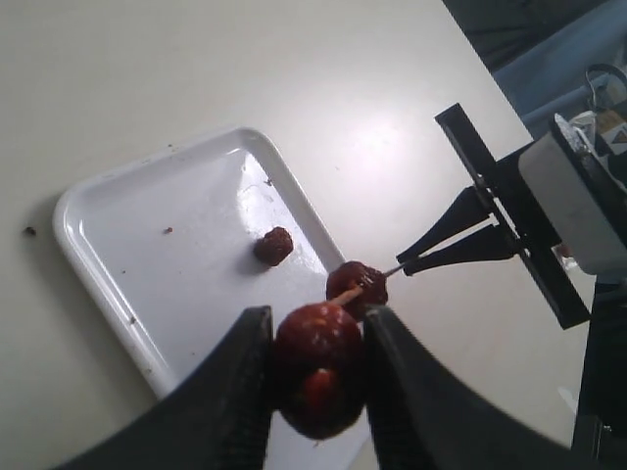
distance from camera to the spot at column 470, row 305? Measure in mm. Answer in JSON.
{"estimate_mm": 545}
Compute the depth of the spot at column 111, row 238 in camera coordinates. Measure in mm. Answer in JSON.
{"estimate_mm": 308}
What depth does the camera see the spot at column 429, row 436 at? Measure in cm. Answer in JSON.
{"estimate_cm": 6.5}
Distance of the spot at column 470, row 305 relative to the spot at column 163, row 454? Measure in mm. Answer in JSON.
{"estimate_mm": 528}
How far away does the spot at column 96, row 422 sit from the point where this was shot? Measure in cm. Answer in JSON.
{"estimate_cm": 26.7}
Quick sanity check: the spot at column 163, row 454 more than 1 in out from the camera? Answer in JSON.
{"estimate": true}
